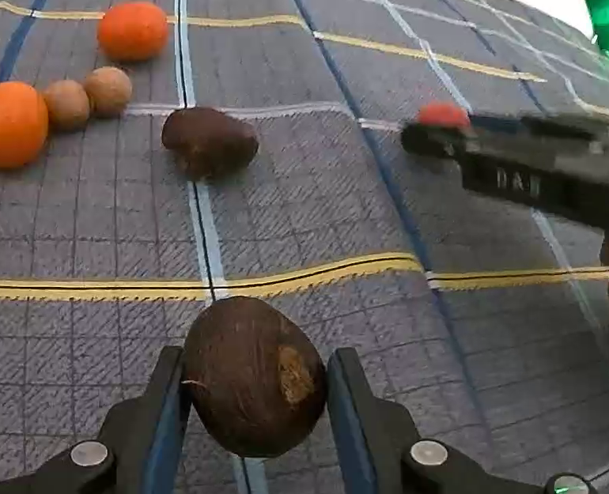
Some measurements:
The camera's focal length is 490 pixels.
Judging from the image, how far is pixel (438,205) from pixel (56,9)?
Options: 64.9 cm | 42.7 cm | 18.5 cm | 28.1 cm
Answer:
28.1 cm
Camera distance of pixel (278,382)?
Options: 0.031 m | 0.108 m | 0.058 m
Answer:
0.108 m
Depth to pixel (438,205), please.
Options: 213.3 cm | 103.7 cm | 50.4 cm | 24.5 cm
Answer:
24.5 cm
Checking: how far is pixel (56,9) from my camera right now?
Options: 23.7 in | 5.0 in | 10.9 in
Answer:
10.9 in
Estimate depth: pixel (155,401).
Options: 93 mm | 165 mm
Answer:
93 mm
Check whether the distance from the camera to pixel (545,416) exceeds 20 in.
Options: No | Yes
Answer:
No
